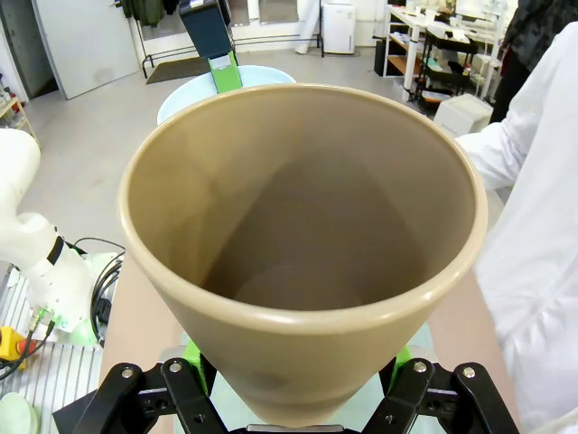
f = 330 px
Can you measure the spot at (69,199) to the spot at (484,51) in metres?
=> 3.55
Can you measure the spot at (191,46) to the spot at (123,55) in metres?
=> 0.85
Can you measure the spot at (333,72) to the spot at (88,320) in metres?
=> 3.09
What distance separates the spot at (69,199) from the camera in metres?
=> 2.00
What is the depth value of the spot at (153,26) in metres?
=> 2.92
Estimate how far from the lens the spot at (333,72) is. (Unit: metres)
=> 3.00
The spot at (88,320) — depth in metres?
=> 0.59
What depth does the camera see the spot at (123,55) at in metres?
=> 3.21
